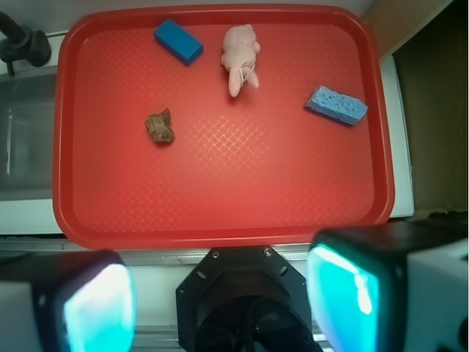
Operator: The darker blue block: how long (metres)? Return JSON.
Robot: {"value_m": 0.066}
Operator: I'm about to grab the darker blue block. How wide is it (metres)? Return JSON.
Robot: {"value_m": 0.034}
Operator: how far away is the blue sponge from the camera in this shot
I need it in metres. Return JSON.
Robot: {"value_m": 0.294}
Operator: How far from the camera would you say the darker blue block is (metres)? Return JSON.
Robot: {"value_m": 0.305}
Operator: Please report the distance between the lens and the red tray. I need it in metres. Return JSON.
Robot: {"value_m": 0.299}
